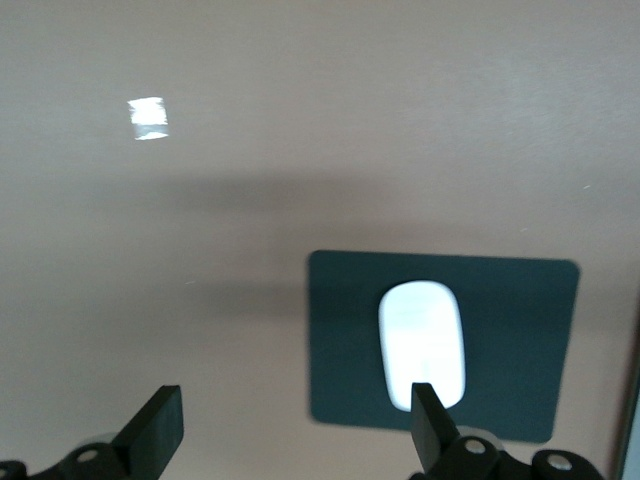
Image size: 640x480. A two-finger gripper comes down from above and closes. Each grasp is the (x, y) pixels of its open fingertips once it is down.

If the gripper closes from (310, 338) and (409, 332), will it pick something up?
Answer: No

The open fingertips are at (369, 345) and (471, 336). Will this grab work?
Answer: Yes

